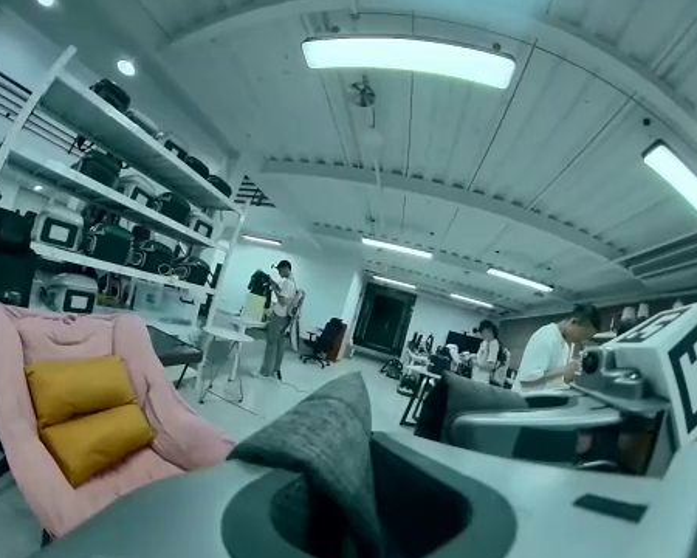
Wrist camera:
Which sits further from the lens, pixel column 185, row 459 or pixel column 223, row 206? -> pixel column 223, row 206
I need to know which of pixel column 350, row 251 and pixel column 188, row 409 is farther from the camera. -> pixel column 350, row 251
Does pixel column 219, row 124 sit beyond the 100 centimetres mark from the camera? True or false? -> true
